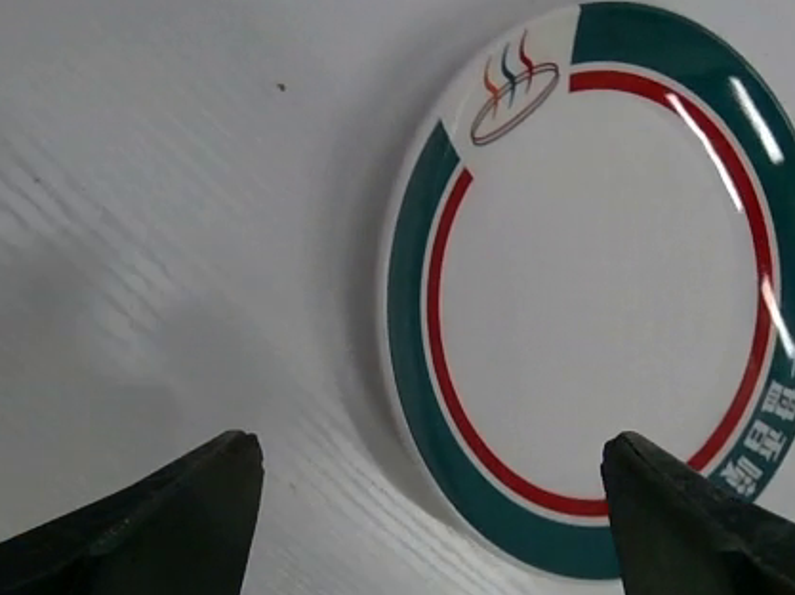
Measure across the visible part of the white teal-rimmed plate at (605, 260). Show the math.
Physical span: about 21.0 cm
Edge pixels: (604, 2), (604, 576)
Span in the image = 576 - 2 = 574 px
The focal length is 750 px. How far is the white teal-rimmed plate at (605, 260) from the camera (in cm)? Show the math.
Depth = focal length * physical span / span in the image = 750 * 21.0 / 574 = 27.4 cm
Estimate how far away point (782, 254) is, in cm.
32.4
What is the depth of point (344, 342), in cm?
23.7
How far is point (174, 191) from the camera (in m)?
0.211
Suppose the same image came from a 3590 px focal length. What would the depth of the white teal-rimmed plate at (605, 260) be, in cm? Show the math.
Depth = focal length * physical span / span in the image = 3590 * 21.0 / 574 = 131.3 cm
